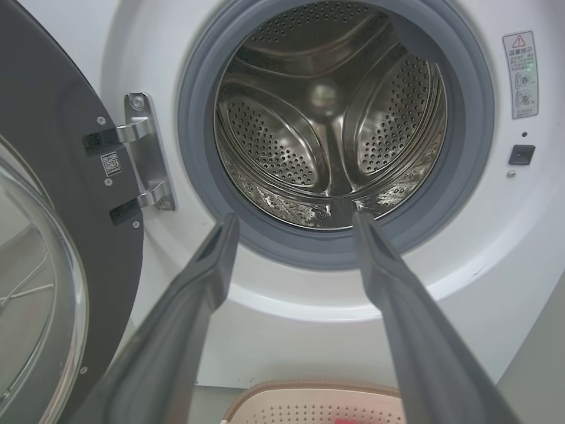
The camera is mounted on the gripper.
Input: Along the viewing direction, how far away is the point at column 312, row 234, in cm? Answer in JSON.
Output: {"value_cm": 46}
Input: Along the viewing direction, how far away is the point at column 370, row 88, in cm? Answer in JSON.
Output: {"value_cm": 64}
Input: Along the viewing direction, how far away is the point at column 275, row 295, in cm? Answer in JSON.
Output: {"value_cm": 44}
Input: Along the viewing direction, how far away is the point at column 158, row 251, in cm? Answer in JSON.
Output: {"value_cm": 40}
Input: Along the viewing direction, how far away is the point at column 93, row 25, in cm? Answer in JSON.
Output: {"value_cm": 27}
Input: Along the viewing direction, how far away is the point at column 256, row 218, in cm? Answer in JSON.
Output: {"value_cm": 43}
